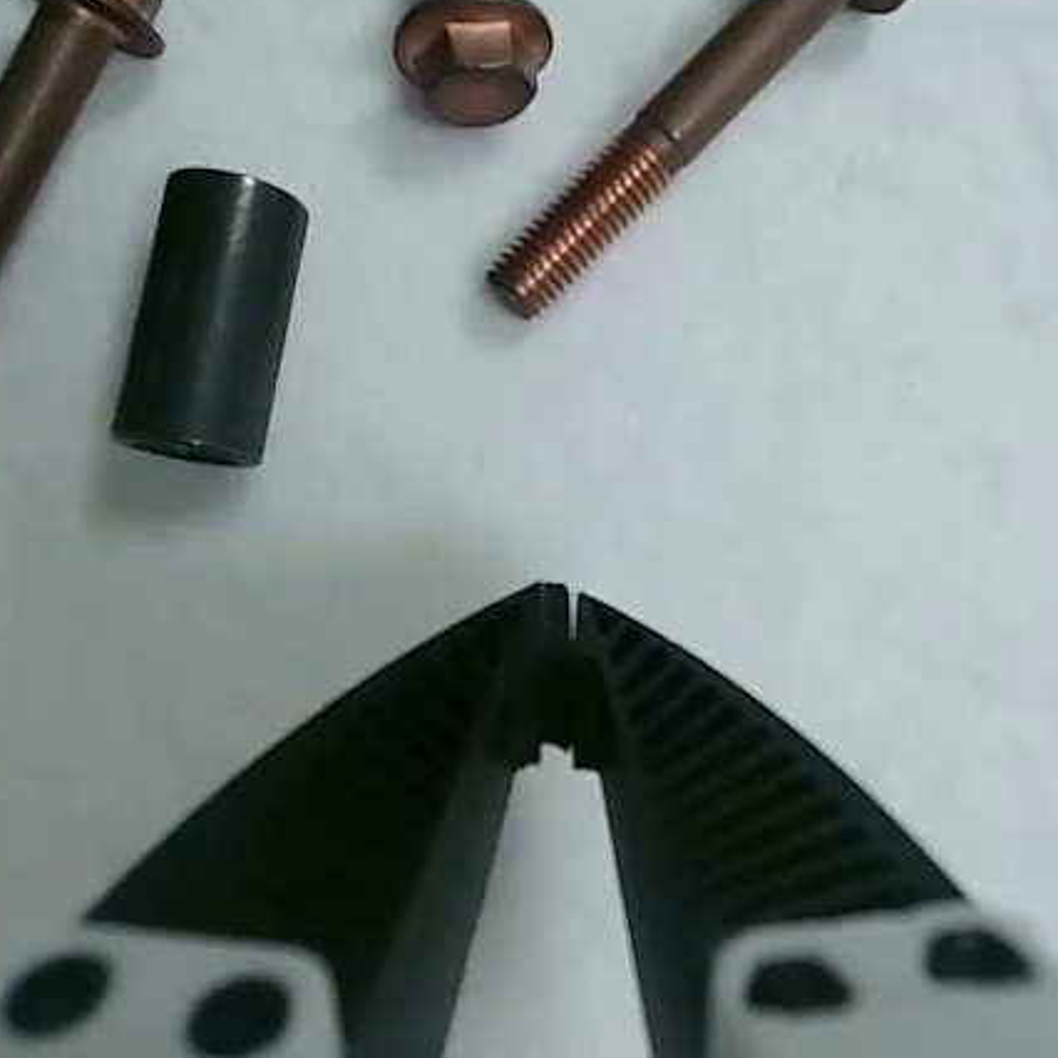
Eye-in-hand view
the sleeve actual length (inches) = 1.4
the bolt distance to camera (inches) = 5.6
